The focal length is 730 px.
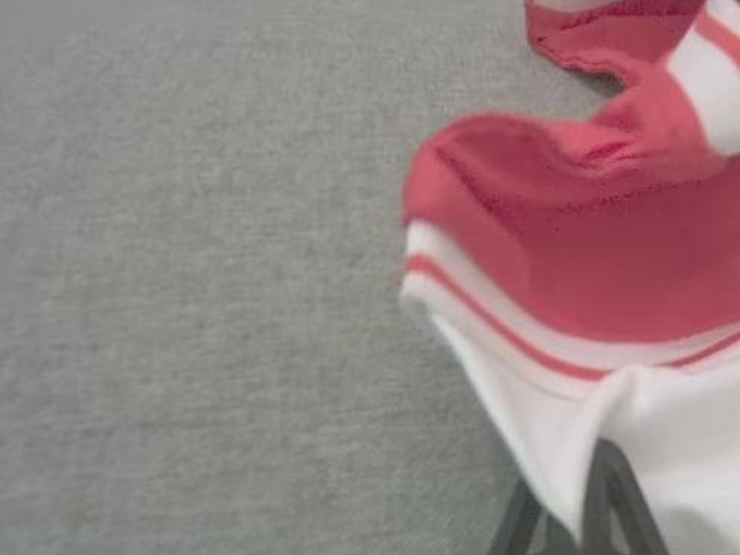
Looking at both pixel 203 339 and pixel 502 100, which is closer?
pixel 203 339

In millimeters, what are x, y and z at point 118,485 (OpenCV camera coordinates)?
(-41, 35, 130)

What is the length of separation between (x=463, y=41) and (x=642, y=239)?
4.14 inches

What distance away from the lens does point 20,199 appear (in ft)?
0.61

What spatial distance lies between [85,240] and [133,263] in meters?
0.01

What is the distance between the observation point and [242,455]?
13.0 cm

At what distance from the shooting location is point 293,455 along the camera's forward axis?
129 millimetres

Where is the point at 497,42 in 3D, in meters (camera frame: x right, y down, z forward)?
(0.037, -0.068, 0.222)

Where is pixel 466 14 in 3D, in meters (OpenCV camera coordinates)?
(0.030, -0.080, 0.236)

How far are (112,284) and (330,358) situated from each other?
49 mm

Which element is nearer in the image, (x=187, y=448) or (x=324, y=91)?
(x=187, y=448)

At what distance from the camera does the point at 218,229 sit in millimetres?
171

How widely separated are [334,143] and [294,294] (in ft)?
0.16

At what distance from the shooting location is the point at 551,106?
19.5 cm

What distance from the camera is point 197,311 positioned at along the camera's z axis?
0.509 ft

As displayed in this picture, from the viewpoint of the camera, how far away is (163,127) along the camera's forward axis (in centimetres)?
20.2

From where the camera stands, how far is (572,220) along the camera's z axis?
13.6cm

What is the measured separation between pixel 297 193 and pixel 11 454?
7.7 cm

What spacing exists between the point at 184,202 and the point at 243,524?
0.08 meters

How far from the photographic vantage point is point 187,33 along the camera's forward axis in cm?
23.8
